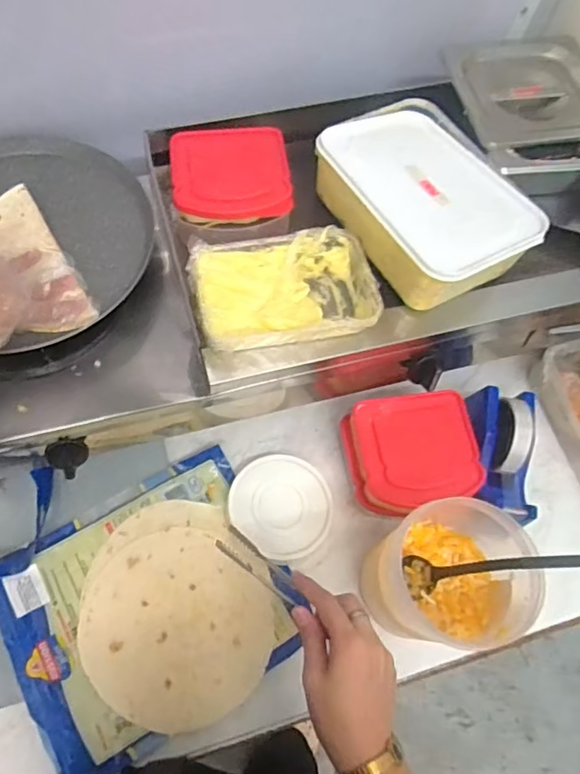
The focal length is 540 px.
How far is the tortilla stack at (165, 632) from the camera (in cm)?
57.4
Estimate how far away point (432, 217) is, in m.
0.517
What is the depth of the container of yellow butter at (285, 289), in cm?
53.4
